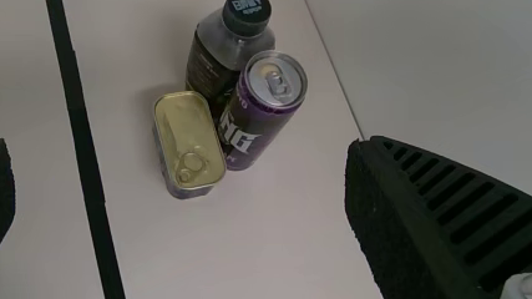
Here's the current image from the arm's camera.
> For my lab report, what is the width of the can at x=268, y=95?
roughly 2.0in
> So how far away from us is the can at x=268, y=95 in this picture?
roughly 15.6in
